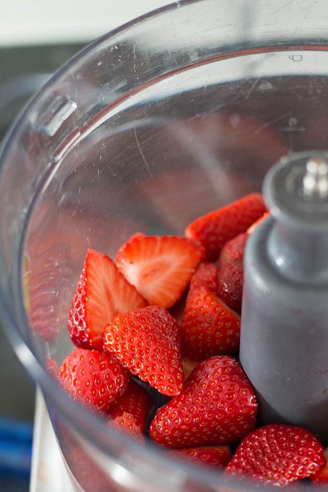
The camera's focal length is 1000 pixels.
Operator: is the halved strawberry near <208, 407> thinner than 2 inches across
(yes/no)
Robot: yes
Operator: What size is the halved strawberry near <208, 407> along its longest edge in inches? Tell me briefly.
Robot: The longest visible dimension of the halved strawberry near <208, 407> is 1.4 inches.
